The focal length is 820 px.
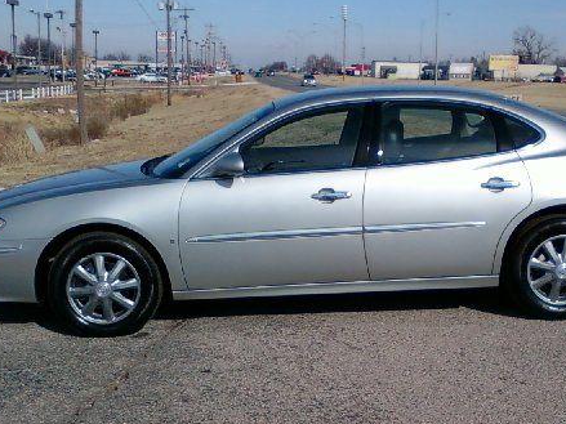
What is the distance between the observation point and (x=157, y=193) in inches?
212

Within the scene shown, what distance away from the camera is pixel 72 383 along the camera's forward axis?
4666 mm

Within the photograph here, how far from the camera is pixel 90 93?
73.2 m

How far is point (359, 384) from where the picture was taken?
14.8ft

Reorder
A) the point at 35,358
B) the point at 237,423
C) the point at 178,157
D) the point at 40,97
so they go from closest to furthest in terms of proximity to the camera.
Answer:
the point at 237,423 < the point at 35,358 < the point at 178,157 < the point at 40,97

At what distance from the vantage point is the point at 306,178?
5.38 metres

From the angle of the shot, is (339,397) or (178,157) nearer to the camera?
(339,397)

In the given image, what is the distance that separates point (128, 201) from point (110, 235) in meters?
0.25

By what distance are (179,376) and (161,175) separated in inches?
59.7

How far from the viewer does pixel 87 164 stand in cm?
1620

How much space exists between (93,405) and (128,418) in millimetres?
281

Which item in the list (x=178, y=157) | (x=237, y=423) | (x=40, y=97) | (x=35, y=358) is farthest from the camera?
(x=40, y=97)

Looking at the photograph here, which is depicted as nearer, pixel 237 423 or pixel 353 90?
pixel 237 423

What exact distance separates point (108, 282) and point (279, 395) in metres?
1.55

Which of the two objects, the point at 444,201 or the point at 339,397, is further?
the point at 444,201

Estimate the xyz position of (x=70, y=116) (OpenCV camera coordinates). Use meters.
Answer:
(-12.08, -5.44, 47.34)

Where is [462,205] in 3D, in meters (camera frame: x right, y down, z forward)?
(1.19, -0.04, 5.36)

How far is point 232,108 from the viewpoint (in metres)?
36.1

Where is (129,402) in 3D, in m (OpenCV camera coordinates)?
(-0.80, 1.00, 4.37)

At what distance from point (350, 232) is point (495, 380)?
1375 mm

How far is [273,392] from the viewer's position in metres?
4.45

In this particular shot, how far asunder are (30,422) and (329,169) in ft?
7.86

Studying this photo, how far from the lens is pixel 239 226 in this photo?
209 inches
